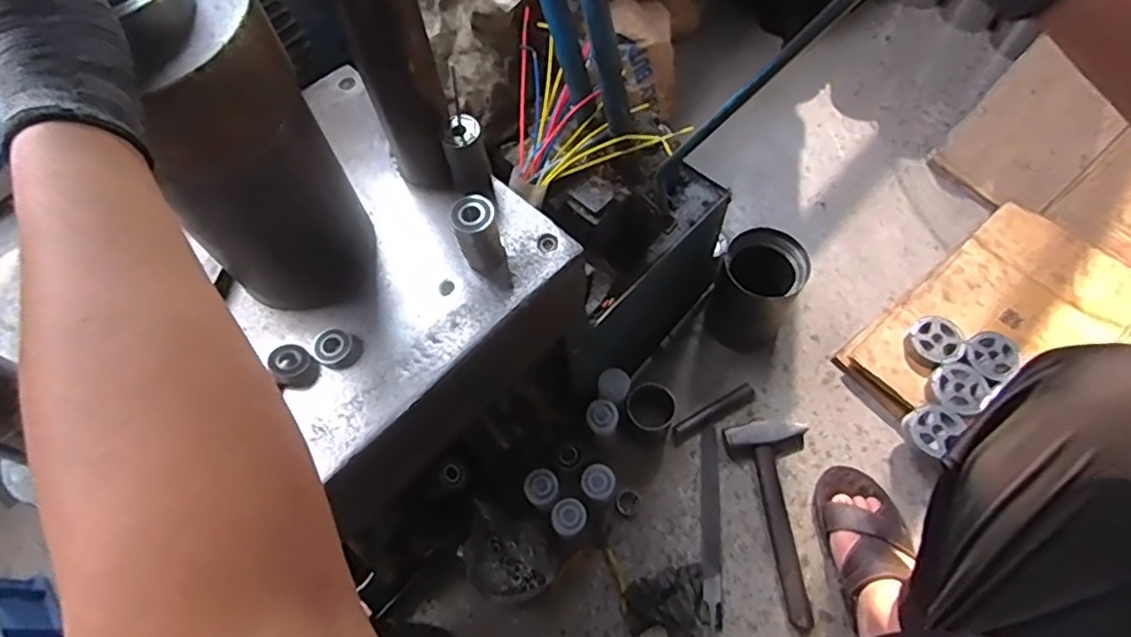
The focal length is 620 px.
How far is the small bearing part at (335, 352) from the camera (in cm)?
54.8
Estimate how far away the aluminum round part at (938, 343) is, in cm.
93.9
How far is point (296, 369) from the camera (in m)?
0.532
